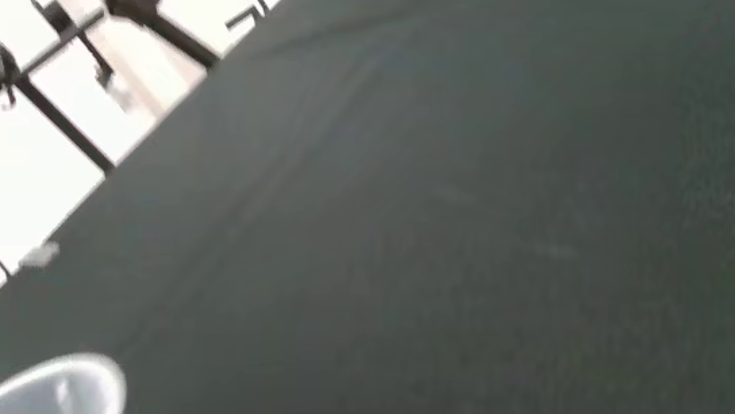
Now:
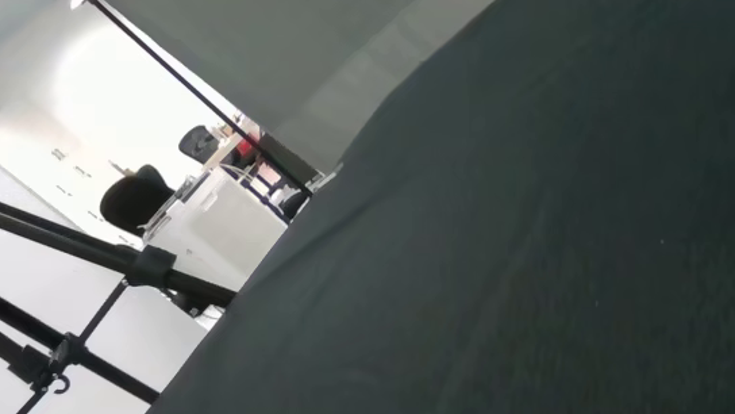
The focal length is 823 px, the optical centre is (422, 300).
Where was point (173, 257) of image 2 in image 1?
out of view
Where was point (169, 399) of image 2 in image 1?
[161, 152]
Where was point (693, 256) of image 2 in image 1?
out of view
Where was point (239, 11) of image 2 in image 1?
out of view
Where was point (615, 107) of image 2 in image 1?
[725, 16]
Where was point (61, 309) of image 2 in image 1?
out of view
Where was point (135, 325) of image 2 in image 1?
[8, 42]
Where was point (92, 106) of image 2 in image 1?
out of view
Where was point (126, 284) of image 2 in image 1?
[105, 12]
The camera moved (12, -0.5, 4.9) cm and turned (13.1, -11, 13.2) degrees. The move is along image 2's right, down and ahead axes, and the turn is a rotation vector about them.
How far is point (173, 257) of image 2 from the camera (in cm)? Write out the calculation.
Match in image 1: out of view, so can't triangulate
Estimated depth ≈ 82.3 cm
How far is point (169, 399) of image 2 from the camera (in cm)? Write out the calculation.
Match in image 1: (161, 152)
Lens distortion: small
Corrected for the turn = (161, 152) rotated by (-13.1, 11, -13.2) degrees = (323, 385)
Disparity in x = 323 − 169 = 154 px
Pixels from centre = 323 − 422 = -99 px
Depth = (focal length × move right − pixels from centre × move ahead) / disparity = (823 × 12 − (-99) × 4.9) / 154 = (9876 − (-485.1)) / 154 = 10361.1 / 154 = 67.3 cm
